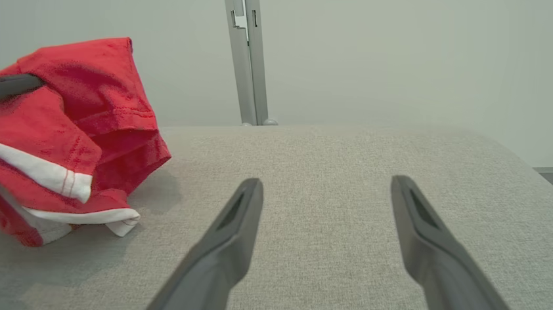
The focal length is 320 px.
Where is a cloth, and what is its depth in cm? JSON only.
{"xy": [48, 156], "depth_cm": 20.6}
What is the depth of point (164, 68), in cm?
72.4
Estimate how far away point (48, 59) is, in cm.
22.8
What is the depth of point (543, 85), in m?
0.777
